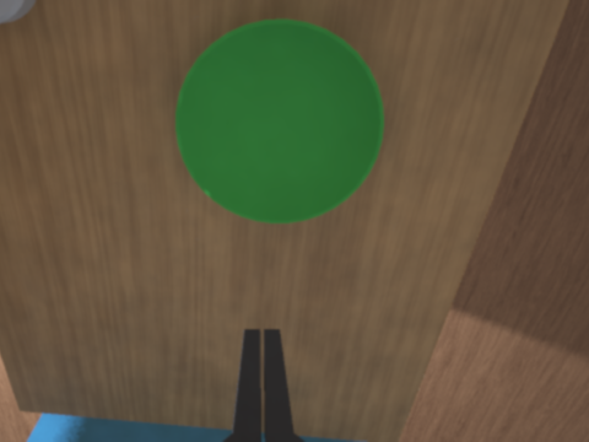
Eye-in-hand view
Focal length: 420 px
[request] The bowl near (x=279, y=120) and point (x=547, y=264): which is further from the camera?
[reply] Point (x=547, y=264).
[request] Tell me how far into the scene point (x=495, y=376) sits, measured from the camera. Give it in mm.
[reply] It's 1713 millimetres away.
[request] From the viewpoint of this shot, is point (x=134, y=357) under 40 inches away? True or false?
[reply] true
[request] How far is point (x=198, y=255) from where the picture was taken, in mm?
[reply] Point (x=198, y=255) sits about 421 millimetres away.
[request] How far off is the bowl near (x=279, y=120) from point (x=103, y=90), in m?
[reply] About 0.149 metres apart.
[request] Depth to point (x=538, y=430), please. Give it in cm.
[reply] Its depth is about 188.4 centimetres.
